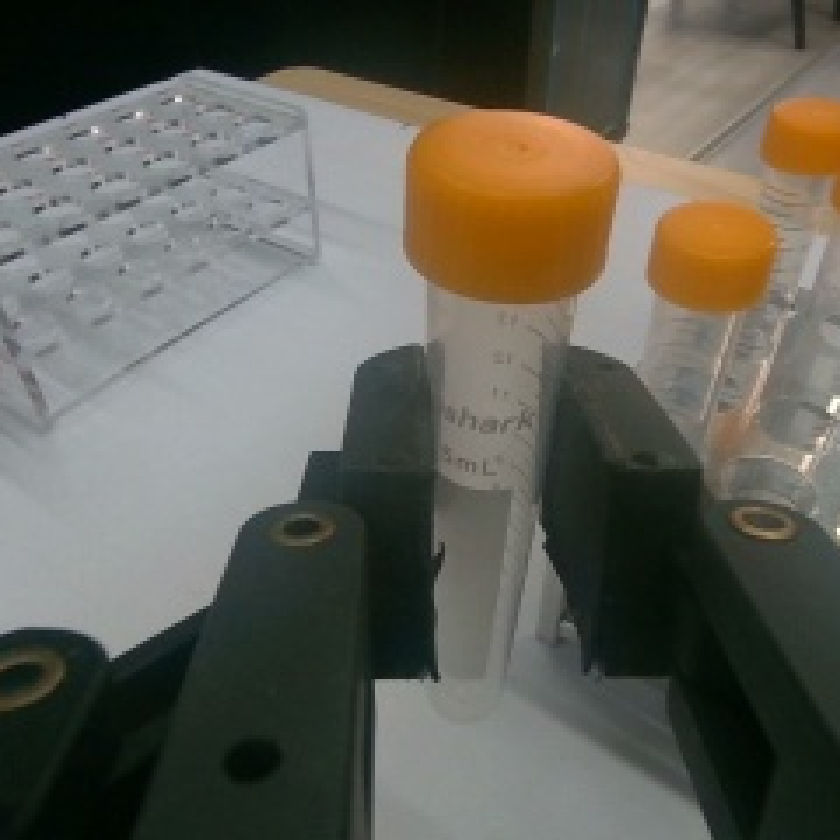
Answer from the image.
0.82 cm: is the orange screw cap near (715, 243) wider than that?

Yes.

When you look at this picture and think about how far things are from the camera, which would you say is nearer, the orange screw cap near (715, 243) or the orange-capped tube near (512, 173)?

orange-capped tube

